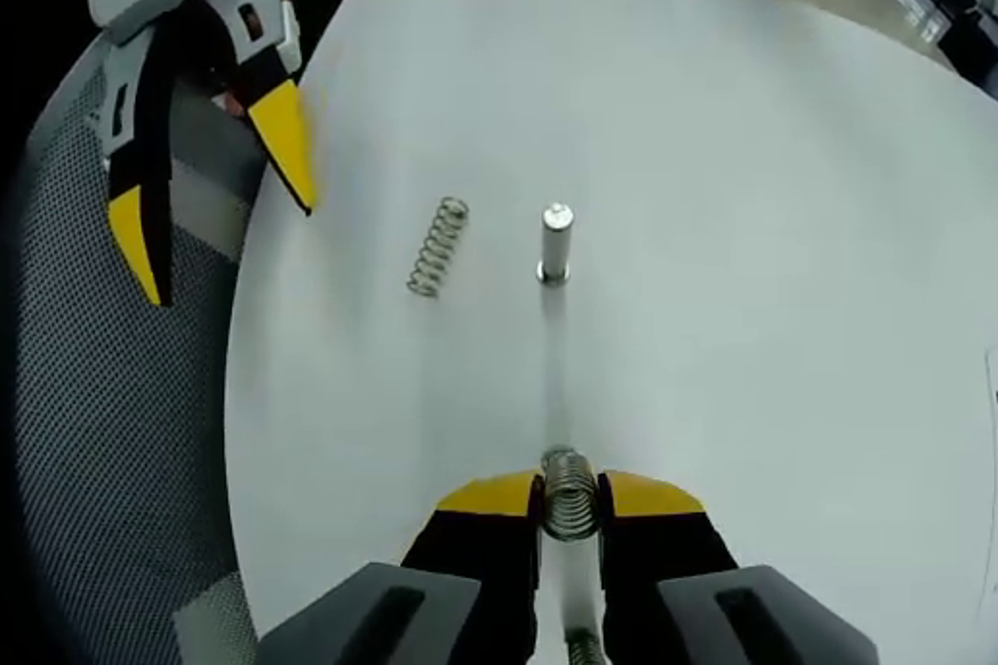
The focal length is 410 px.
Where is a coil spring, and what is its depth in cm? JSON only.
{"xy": [451, 217], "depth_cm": 20.8}
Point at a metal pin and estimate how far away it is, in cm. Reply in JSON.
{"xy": [559, 217], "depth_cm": 15.3}
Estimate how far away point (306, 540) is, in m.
0.15
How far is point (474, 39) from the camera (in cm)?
27.0
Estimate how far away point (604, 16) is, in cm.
28.8
